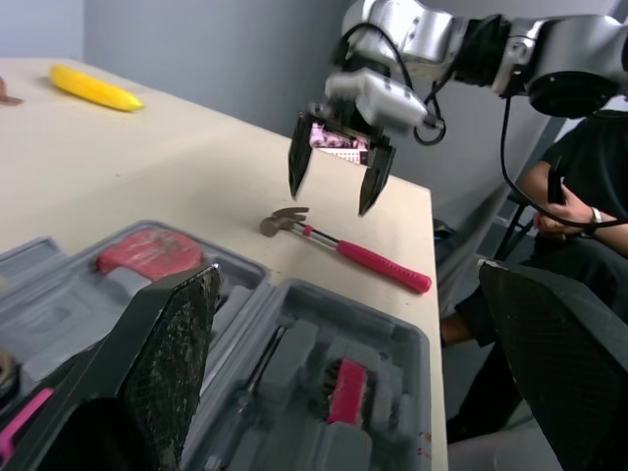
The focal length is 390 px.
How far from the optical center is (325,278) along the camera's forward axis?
348mm

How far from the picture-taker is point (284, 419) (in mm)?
203

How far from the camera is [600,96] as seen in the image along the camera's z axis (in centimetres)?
29.9

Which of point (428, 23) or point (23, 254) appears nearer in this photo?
point (23, 254)

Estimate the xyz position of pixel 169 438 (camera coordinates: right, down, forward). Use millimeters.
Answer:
(-26, 35, 68)

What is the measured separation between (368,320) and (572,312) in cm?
21.9

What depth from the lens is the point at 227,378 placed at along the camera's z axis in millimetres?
204

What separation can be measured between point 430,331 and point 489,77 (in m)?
0.233

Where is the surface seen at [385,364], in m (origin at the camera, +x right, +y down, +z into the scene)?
(0.045, 0.083, 0.255)

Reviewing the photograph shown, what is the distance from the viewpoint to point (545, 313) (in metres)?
0.075

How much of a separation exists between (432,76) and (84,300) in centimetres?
33.5

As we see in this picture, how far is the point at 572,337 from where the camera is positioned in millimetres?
67

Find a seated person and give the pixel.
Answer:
[579, 195]

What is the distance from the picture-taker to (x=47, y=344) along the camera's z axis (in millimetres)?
196

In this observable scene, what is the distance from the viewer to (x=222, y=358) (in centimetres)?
21.2

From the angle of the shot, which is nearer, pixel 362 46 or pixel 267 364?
pixel 267 364

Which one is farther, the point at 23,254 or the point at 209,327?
the point at 23,254

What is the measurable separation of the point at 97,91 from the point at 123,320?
617mm
